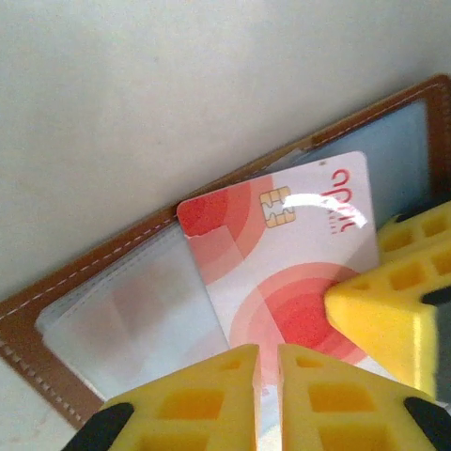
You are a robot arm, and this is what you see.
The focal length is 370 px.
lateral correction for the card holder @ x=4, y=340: left
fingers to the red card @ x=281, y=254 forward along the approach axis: 0.029 m
